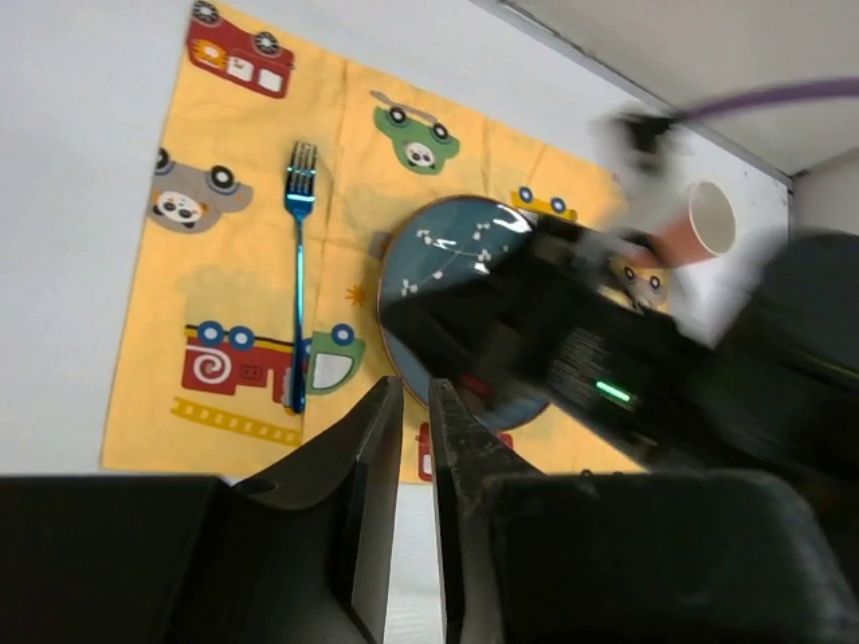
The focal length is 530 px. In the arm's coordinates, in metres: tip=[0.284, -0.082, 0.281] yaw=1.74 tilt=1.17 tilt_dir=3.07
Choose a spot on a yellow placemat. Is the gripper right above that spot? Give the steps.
Yellow placemat: pixel (207, 341)
Where the gripper would land: (246, 422)
Gap right in the image ~ -0.031 m
Gap up in the image ~ 0.056 m
Image right, in the arm's axes = (cos(yaw), sin(yaw)) = (cos(1.74), sin(1.74)) = (-0.168, 0.986)
Image up, in the arm's axes = (-sin(yaw), cos(yaw)) = (-0.986, -0.168)
Move = gap right * image right + gap up * image up = -0.031 * (-0.168, 0.986) + 0.056 * (-0.986, -0.168) = (-0.050, -0.040) m
Target = tip + move = (0.284, -0.082) + (-0.050, -0.040) = (0.234, -0.122) m
Length of the move = sqrt((-0.050)**2 + (-0.040)**2) = 0.064 m
Lined up (within 0.02 m)? 0.064 >= 0.02, so no
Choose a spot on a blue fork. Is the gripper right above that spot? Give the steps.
Blue fork: pixel (299, 197)
Where the gripper would land: (246, 422)
Gap right in the image ~ 0.027 m
Gap up in the image ~ 0.178 m
Image right, in the arm's axes = (cos(yaw), sin(yaw)) = (cos(1.74), sin(1.74)) = (-0.168, 0.986)
Image up, in the arm's axes = (-sin(yaw), cos(yaw)) = (-0.986, -0.168)
Move = gap right * image right + gap up * image up = 0.027 * (-0.168, 0.986) + 0.178 * (-0.986, -0.168) = (-0.180, -0.003) m
Target = tip + move = (0.284, -0.082) + (-0.180, -0.003) = (0.104, -0.085) m
Length of the move = sqrt((-0.180)**2 + (-0.003)**2) = 0.180 m
Lined up (within 0.02 m)? 0.180 >= 0.02, so no
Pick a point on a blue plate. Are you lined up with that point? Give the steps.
Blue plate: pixel (454, 240)
Where the gripper would land: (246, 422)
Gap right in the image ~ 0.168 m
Gap up in the image ~ 0.165 m
Image right, in the arm's axes = (cos(yaw), sin(yaw)) = (cos(1.74), sin(1.74)) = (-0.168, 0.986)
Image up, in the arm's axes = (-sin(yaw), cos(yaw)) = (-0.986, -0.168)
Move = gap right * image right + gap up * image up = 0.168 * (-0.168, 0.986) + 0.165 * (-0.986, -0.168) = (-0.191, 0.138) m
Target = tip + move = (0.284, -0.082) + (-0.191, 0.138) = (0.093, 0.056) m
Length of the move = sqrt((-0.191)**2 + 0.138**2) = 0.236 m
Lined up (within 0.02 m)? 0.236 >= 0.02, so no
